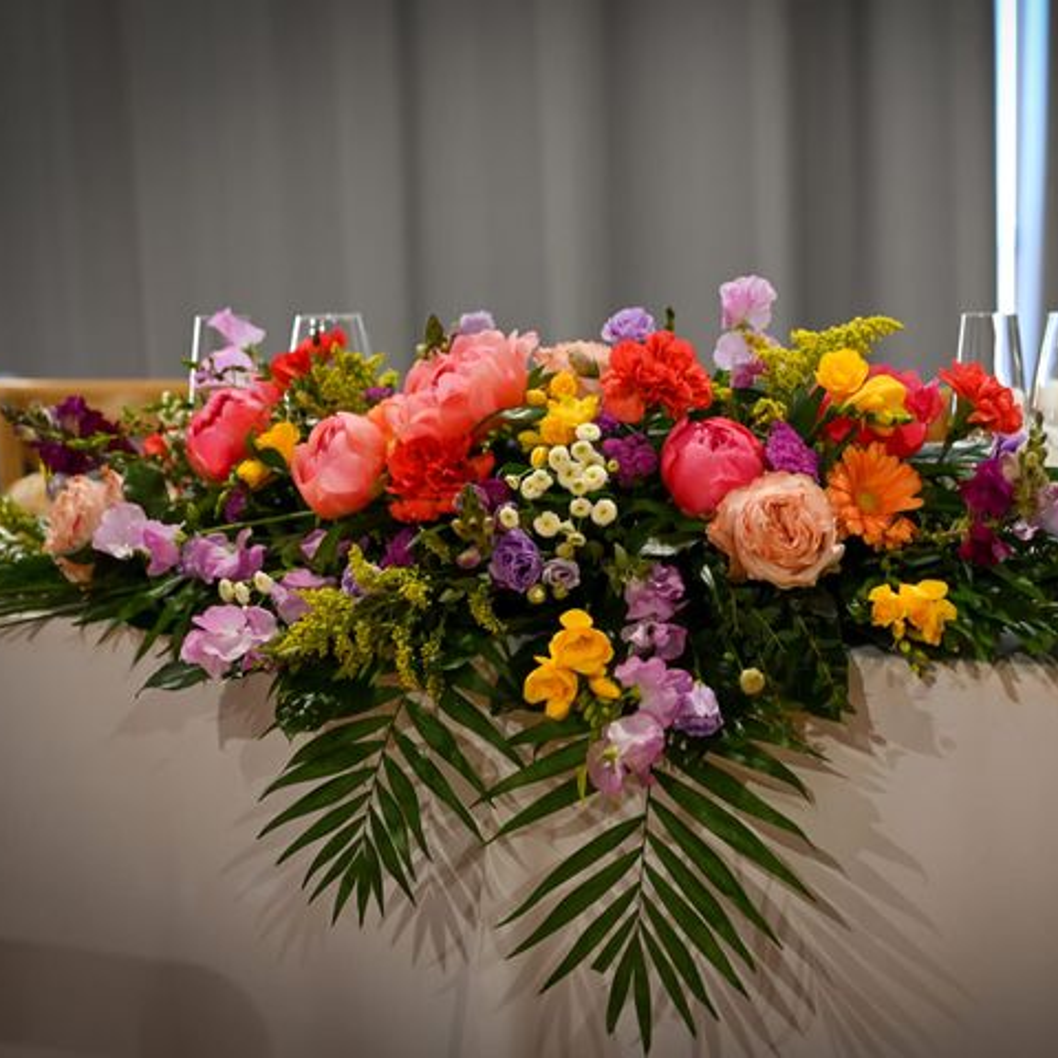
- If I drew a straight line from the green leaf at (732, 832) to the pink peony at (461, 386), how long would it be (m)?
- about 0.32 m
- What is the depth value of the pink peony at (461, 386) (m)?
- about 1.31 m
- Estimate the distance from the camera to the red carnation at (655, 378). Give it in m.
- about 1.32 m
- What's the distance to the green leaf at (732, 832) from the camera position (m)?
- about 1.27 m
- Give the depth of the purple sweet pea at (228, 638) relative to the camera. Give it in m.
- about 1.33 m
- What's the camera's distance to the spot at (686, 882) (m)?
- about 1.28 m
